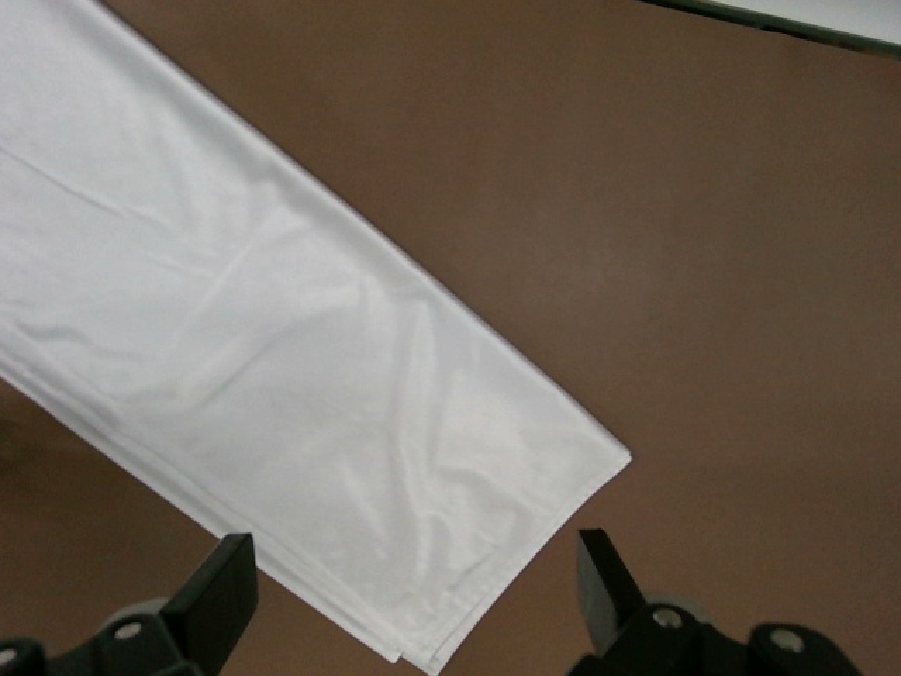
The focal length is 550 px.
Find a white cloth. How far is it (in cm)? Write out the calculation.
Location: (204, 313)
Edge pixels: (125, 466), (340, 202)
Apparent span = √((340 - 125)² + (466 - 202)²) = 340 px
True span ≈ 35.3 cm
Depth = focal length × true span / apparent span = 550 × 35.3 / 340 = 57.1 cm
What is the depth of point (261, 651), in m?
0.596
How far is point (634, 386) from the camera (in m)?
0.595
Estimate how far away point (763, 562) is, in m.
0.624
